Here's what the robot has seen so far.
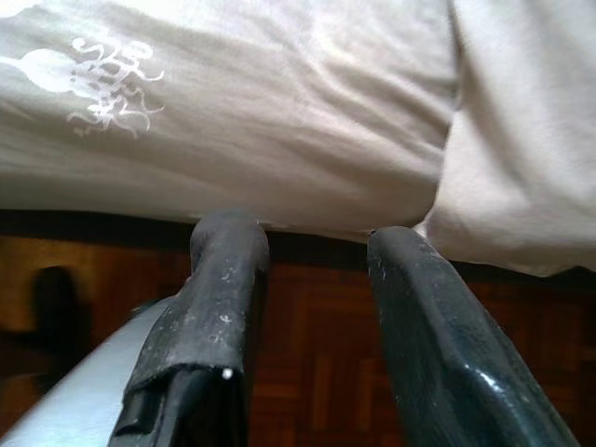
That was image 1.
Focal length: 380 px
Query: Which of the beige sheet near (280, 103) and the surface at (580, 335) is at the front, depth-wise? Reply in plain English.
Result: The beige sheet near (280, 103), I think.
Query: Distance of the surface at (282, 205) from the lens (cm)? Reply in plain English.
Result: Roughly 22.5 centimeters.
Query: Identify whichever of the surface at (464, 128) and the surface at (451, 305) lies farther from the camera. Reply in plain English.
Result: Probably the surface at (464, 128).
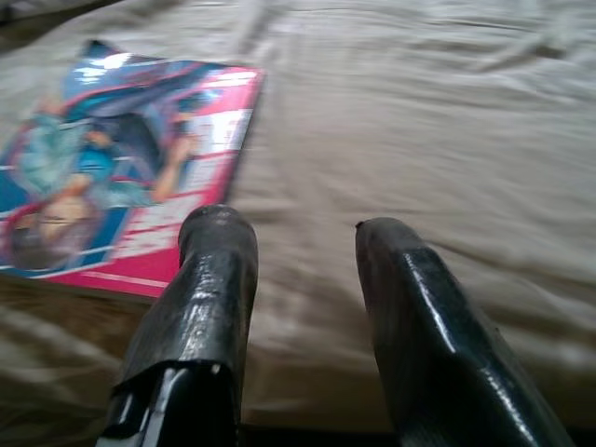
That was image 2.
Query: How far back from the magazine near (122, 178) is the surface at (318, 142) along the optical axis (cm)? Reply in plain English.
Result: About 4.2 centimeters.
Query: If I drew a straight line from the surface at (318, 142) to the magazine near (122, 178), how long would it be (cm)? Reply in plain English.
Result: That's roughly 14.5 centimeters.
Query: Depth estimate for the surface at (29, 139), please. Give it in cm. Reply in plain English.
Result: Its depth is about 26.4 centimeters.
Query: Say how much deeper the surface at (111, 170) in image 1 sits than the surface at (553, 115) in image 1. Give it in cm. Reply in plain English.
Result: Depth difference is 6.3 centimeters.
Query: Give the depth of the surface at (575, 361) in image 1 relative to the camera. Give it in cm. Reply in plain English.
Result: Somewhere near 86.7 centimeters.
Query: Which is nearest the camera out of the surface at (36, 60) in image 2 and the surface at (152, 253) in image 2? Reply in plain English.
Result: Going with the surface at (152, 253) in image 2.
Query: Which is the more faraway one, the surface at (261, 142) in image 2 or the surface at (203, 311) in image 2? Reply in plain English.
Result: The surface at (261, 142) in image 2 is more distant.
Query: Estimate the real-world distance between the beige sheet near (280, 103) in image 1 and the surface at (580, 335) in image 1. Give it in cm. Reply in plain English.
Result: I get 102.0 centimeters.
